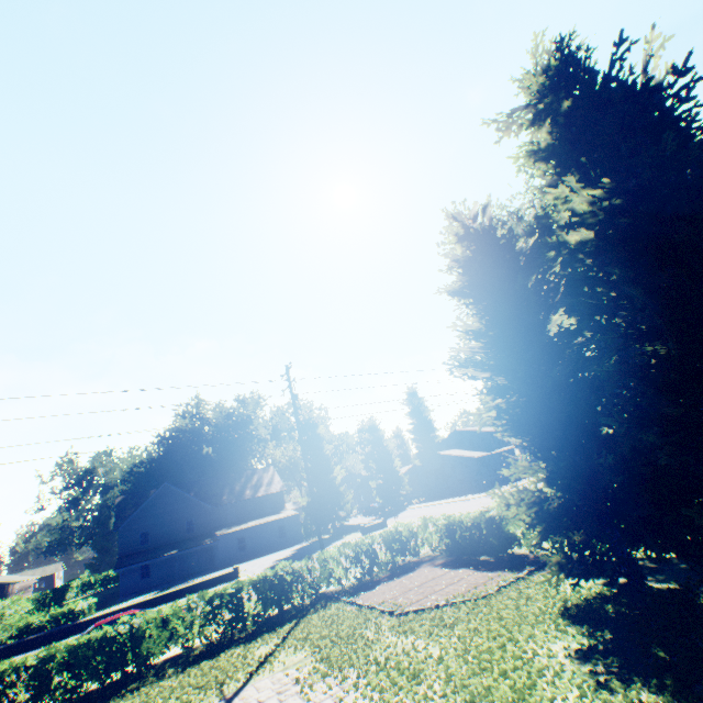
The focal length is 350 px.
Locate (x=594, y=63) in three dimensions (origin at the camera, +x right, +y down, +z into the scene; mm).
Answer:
(6457, -7652, 9328)

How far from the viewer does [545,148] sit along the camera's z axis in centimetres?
921

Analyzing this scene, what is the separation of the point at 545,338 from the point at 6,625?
34716mm

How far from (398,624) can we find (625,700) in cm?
648

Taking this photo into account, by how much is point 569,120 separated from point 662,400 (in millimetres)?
6828

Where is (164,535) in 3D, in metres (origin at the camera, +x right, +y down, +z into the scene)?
(-23.01, 22.61, 43.19)

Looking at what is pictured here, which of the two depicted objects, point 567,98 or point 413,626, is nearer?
point 567,98

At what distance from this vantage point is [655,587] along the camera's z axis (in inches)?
338

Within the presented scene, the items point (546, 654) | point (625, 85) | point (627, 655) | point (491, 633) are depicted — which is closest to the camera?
point (627, 655)

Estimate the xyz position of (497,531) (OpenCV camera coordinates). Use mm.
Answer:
(6065, 7484, 14648)

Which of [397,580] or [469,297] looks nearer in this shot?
[469,297]

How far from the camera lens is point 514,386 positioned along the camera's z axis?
9.58m

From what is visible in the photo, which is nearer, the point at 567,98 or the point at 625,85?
the point at 625,85

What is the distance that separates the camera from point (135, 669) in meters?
12.8

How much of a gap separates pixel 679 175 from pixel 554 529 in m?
8.41

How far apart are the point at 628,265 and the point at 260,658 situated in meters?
15.0

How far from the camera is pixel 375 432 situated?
209ft

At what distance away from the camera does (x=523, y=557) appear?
1388 cm

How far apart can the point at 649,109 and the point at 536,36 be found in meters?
4.53

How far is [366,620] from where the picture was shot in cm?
1157

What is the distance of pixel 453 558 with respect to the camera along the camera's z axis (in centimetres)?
1659

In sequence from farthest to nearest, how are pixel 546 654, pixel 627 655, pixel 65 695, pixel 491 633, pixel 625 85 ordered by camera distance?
pixel 65 695
pixel 491 633
pixel 625 85
pixel 546 654
pixel 627 655

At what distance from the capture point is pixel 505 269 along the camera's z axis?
11180 millimetres
